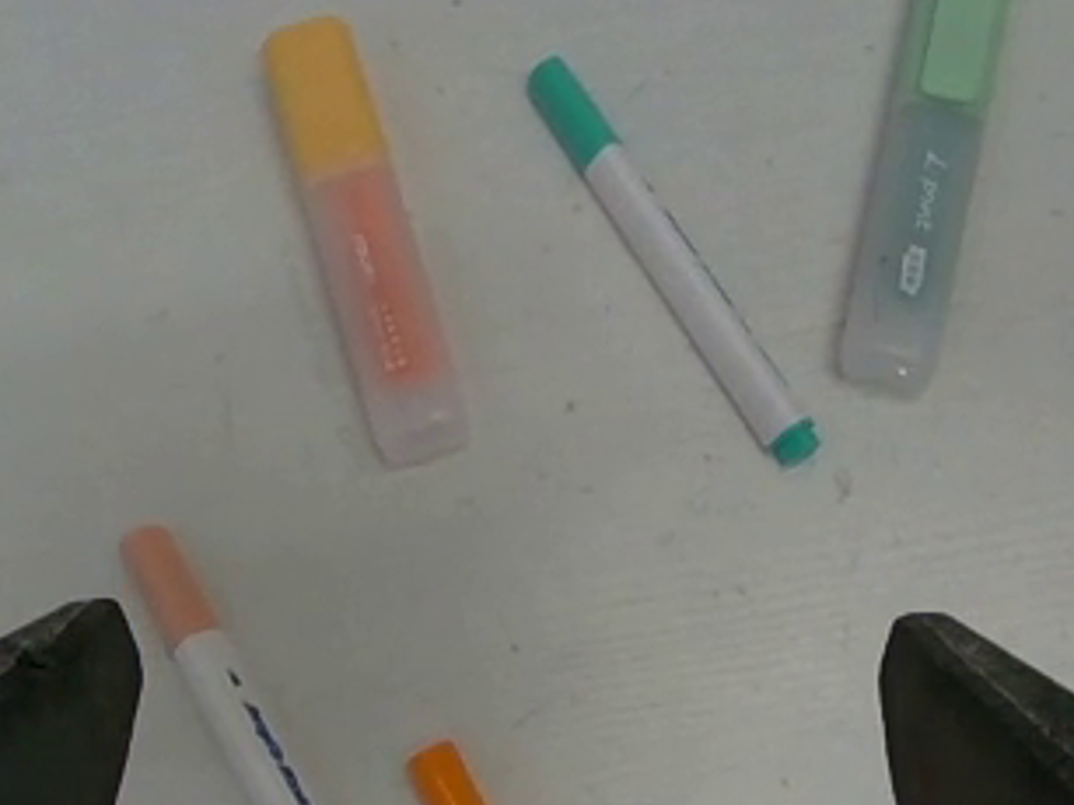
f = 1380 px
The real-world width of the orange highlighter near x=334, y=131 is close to 23 millimeters.
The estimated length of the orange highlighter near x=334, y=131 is 117 millimeters.
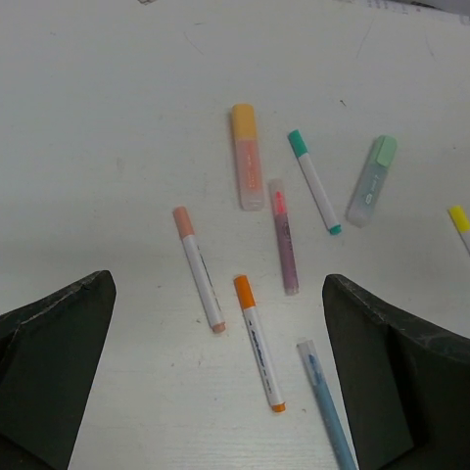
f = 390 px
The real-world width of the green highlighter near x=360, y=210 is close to 26 millimeters.
